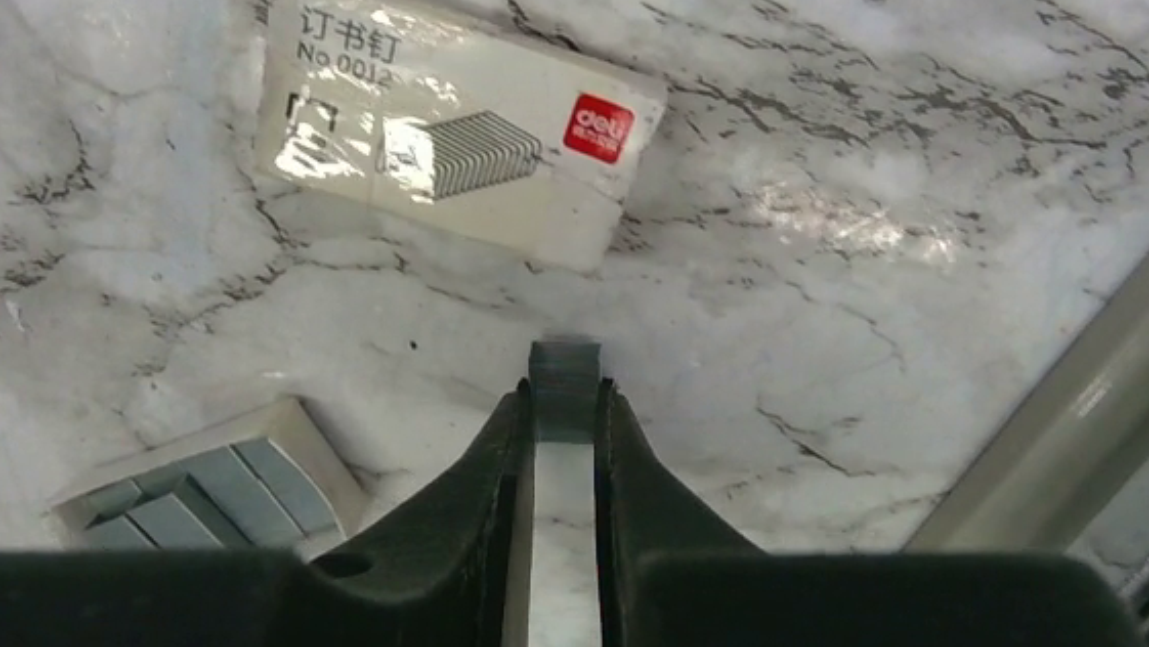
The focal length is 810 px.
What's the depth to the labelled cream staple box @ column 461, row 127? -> 11.3 centimetres
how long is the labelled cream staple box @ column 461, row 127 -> 5.2 centimetres
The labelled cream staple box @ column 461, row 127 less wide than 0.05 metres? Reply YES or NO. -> YES
